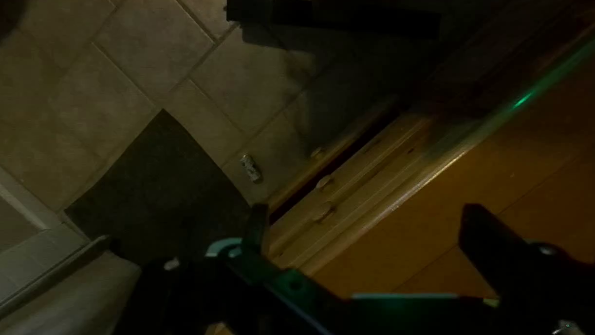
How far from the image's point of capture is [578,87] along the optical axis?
354mm

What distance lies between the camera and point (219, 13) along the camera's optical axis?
4.031ft

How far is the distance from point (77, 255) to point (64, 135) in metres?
0.475

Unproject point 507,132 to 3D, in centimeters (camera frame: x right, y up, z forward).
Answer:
(21.7, 3.6, 37.0)

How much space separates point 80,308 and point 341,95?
1.064m

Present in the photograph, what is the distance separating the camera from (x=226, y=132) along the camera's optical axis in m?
1.326

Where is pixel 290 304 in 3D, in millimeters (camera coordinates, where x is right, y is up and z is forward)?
(-2, -32, 84)

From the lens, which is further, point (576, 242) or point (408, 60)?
point (408, 60)

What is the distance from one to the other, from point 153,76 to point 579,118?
1275 mm

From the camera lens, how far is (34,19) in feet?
4.274

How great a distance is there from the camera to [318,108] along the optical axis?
4.187 feet

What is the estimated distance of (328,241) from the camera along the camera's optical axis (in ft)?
1.468

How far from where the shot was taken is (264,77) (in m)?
1.268

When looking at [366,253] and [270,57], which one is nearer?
[366,253]

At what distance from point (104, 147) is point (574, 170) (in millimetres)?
1453

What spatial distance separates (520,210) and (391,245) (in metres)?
0.143

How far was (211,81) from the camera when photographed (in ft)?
4.229

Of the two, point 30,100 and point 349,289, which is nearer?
point 349,289

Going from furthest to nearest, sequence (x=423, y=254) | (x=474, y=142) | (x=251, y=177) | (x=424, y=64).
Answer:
(x=251, y=177) → (x=424, y=64) → (x=423, y=254) → (x=474, y=142)

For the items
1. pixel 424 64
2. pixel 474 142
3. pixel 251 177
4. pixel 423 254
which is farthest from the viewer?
pixel 251 177

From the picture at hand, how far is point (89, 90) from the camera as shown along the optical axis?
4.409 feet

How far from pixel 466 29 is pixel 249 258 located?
1280 mm

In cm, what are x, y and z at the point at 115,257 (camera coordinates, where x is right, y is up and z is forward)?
(-71.9, -35.7, 140.9)
